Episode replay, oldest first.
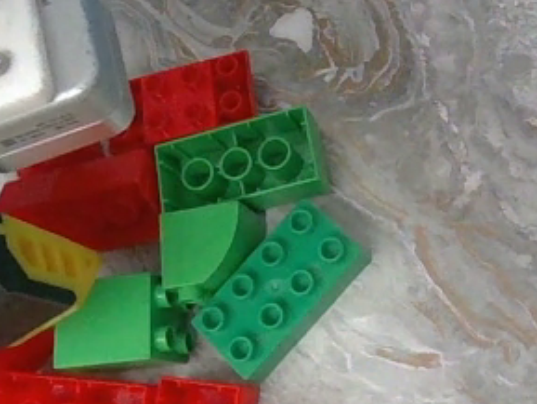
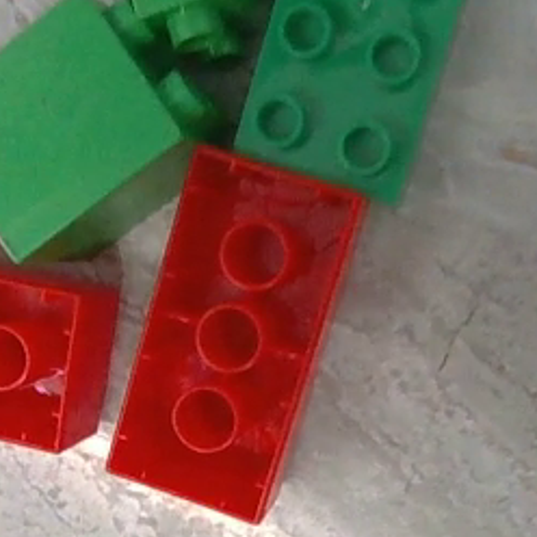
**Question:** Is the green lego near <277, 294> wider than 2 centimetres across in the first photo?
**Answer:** Yes.

